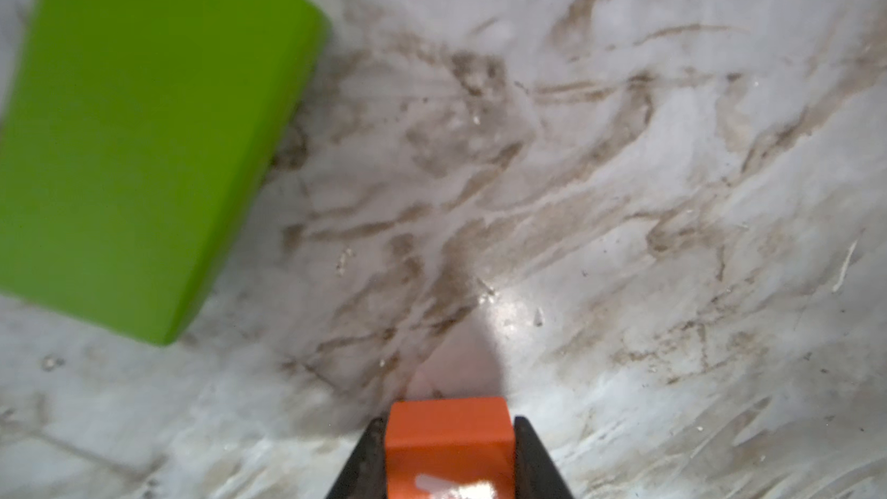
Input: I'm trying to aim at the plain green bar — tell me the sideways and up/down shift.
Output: left 48 mm / up 65 mm
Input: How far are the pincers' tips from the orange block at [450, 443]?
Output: 17 mm
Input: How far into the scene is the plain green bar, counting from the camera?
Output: 55 mm
